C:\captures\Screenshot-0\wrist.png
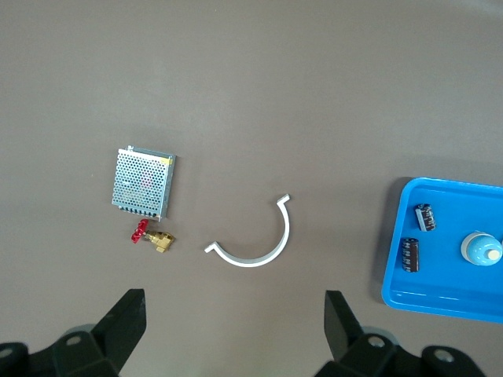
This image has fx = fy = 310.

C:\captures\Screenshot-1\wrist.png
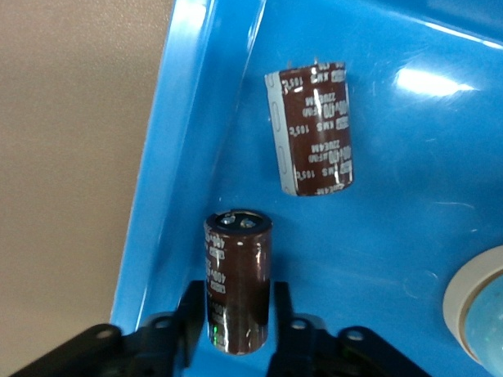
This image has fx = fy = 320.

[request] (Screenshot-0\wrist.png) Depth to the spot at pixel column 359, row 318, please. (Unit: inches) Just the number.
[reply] 25.0
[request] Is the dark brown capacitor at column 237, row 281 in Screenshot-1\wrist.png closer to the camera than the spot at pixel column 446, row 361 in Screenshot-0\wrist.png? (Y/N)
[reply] N
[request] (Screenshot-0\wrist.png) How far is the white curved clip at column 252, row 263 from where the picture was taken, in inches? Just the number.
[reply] 23.9
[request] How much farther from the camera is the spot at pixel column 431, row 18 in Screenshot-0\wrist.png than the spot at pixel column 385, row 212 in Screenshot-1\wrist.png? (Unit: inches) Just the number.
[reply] 15.8
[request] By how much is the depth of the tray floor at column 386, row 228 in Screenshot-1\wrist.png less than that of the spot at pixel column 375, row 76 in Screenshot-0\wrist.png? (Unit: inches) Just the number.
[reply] 16.4
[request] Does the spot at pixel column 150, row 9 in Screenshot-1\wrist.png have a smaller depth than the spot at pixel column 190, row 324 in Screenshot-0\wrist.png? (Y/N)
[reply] Y
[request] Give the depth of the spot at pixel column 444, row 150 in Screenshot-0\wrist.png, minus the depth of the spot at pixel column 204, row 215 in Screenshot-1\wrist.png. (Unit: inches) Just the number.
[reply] 16.6
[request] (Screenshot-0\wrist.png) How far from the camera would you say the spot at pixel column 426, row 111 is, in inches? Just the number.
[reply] 22.4
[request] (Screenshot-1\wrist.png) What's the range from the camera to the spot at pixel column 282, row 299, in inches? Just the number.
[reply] 5.5
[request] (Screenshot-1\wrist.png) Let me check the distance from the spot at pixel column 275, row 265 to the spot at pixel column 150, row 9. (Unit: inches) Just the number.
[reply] 5.1
